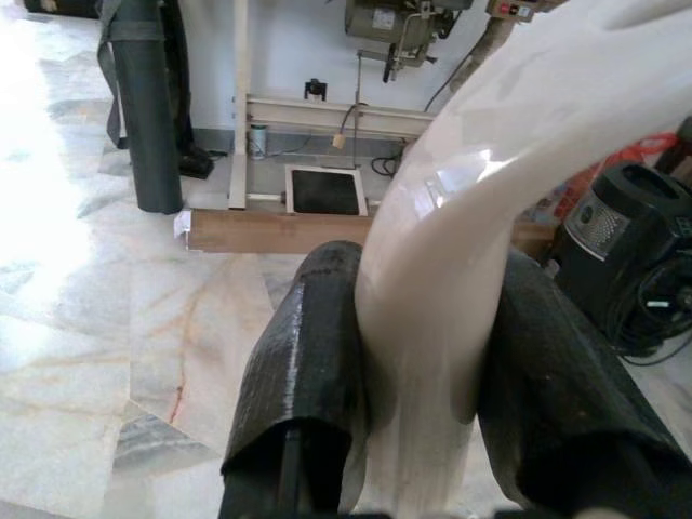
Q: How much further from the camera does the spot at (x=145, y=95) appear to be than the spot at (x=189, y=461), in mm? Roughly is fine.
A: 306 mm
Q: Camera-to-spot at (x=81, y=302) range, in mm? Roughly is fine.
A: 954 mm
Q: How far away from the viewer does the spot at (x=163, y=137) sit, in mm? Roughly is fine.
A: 1135 mm
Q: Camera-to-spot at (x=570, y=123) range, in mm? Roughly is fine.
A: 81 mm
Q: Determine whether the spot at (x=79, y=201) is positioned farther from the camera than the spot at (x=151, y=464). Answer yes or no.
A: yes
